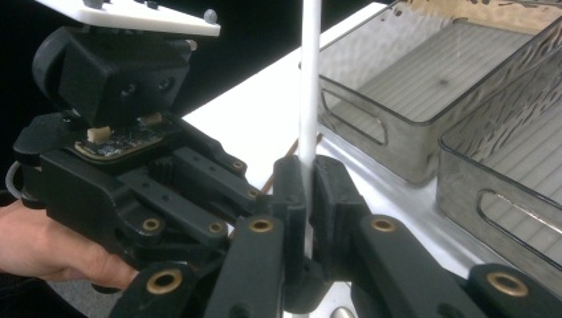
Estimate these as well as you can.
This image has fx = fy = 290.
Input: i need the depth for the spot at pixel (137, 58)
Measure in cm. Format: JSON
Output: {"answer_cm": 12.4}
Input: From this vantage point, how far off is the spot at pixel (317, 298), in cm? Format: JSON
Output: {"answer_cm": 9.9}
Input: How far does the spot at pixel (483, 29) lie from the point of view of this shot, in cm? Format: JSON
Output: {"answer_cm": 36.0}
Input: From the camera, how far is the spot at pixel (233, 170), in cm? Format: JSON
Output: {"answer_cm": 15.0}
